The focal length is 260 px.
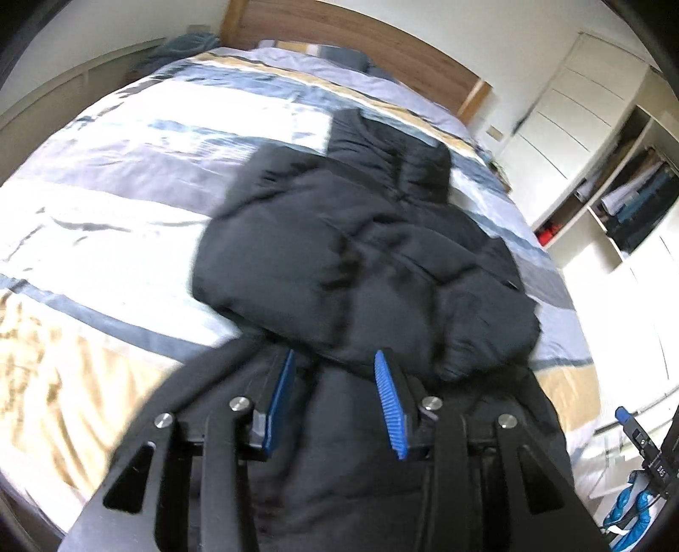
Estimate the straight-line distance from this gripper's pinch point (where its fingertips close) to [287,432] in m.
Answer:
0.09

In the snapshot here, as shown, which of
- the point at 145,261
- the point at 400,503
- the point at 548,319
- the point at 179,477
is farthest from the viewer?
the point at 548,319

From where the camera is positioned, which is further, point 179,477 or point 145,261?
point 145,261

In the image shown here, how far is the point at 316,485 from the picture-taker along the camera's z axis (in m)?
0.14

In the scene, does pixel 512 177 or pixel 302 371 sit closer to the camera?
pixel 302 371

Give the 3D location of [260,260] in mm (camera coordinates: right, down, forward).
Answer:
(-63, -23, 211)

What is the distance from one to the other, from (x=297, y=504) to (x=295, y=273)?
0.584ft

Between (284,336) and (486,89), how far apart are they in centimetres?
213.4

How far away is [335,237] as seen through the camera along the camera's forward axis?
0.23 meters

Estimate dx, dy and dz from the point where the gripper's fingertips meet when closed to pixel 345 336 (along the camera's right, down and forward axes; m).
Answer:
(0.007, 0.002, 0.067)

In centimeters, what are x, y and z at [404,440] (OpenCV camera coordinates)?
(2.0, 4.5, 6.5)

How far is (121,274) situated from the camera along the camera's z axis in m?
0.21

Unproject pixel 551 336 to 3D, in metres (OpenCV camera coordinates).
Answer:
(0.543, 0.122, 0.486)

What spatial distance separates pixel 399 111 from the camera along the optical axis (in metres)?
1.09

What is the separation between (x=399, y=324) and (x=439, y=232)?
0.28 m

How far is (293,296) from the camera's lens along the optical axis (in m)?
0.20

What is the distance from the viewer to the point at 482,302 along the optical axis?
206mm

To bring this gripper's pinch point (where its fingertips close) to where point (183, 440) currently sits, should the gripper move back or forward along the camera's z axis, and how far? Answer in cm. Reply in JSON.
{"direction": "back", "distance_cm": 7.0}

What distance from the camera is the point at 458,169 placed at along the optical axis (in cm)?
86.2

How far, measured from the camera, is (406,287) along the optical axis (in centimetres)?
22.2

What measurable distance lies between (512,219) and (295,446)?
1033 millimetres

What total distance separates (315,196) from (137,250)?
21.6 cm

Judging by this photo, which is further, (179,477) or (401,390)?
(401,390)

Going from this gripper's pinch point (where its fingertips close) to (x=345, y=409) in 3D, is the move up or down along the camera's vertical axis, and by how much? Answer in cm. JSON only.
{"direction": "down", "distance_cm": 5.9}

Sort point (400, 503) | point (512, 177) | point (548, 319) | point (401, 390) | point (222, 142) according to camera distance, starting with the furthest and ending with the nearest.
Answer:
point (512, 177) > point (548, 319) > point (222, 142) > point (400, 503) > point (401, 390)

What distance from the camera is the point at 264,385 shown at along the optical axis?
0.09 meters

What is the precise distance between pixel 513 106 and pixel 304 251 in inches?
93.00
